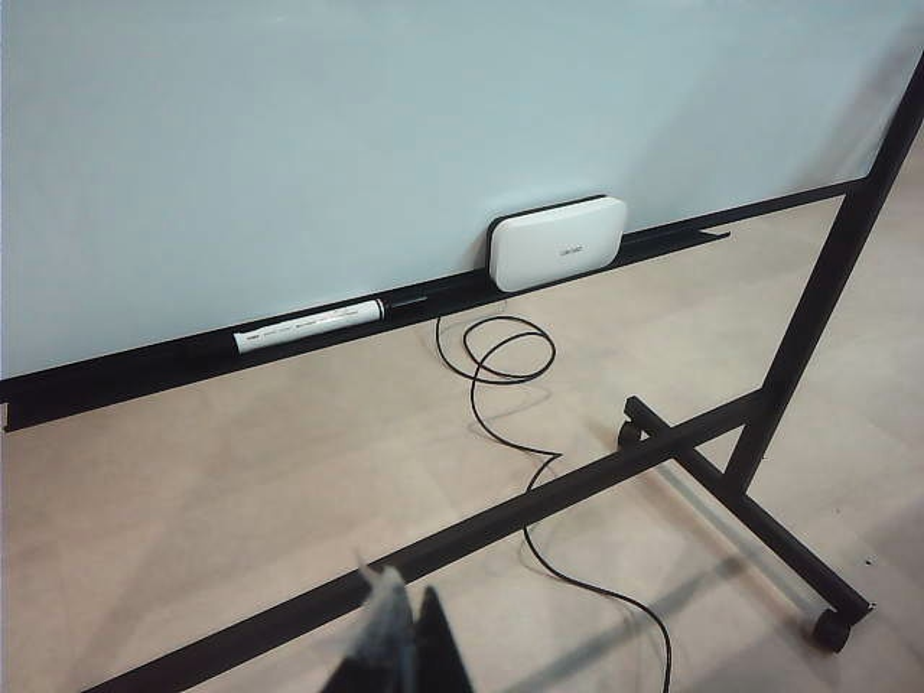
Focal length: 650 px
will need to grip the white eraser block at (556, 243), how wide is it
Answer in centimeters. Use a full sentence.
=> A gripper closing on the white eraser block at (556, 243) needs an opening of about 6.1 cm.
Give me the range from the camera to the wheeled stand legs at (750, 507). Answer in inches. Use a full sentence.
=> The camera sees the wheeled stand legs at (750, 507) at a depth of 43.4 in.
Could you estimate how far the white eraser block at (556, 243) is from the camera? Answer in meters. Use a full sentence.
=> The white eraser block at (556, 243) sits 0.533 m from the camera.
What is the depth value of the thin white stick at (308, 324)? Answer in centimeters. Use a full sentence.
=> The thin white stick at (308, 324) is at a depth of 47.0 cm.
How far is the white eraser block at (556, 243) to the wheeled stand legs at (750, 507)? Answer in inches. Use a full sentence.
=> The white eraser block at (556, 243) and the wheeled stand legs at (750, 507) sit about 30.6 in from each other.
